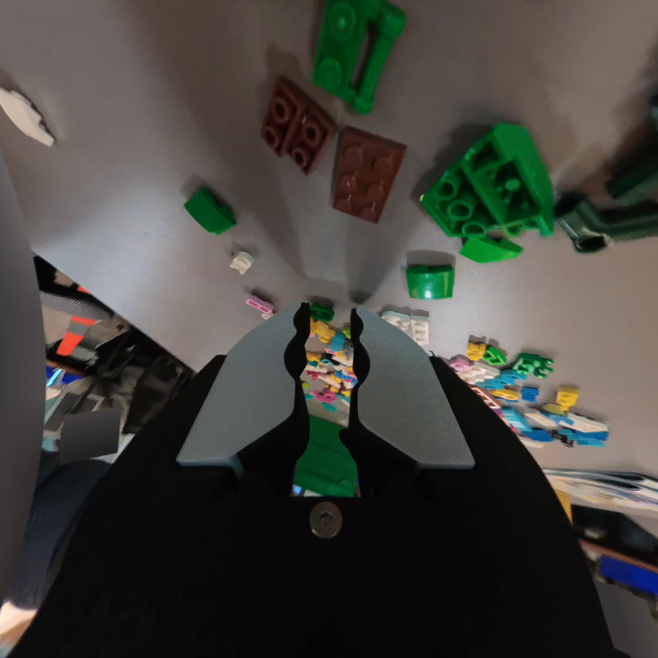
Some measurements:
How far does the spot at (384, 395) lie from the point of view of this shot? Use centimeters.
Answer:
~8 cm
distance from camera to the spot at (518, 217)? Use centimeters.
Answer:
~7 cm
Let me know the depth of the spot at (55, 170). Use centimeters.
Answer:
~12 cm
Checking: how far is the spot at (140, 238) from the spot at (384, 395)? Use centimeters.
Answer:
~16 cm
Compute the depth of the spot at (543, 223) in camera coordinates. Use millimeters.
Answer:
~65 mm
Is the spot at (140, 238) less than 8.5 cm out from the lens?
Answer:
nope
